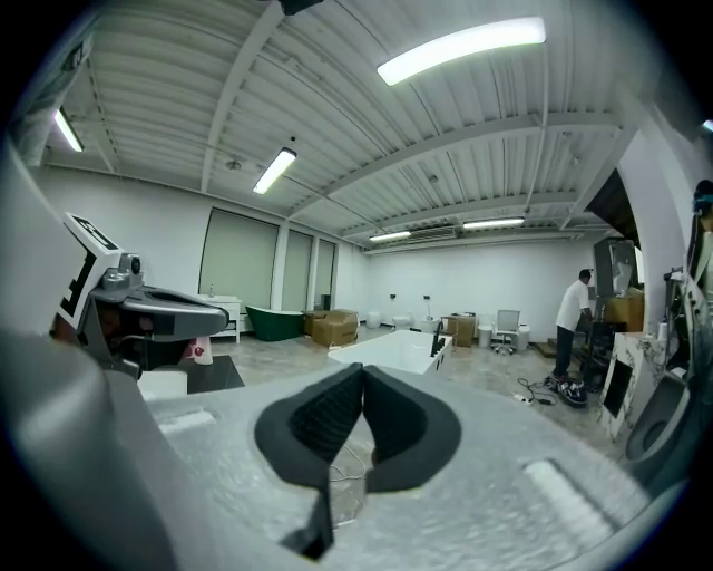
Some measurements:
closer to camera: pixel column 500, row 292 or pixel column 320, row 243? pixel column 500, row 292
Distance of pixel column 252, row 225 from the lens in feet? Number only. 11.0
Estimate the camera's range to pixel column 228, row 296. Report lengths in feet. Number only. 9.8
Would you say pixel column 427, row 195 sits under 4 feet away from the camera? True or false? False
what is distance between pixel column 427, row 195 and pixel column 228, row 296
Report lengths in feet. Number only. 14.3
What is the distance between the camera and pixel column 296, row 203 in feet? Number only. 11.1
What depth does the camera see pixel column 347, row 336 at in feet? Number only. 11.3
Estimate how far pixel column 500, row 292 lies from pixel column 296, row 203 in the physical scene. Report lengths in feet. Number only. 17.2
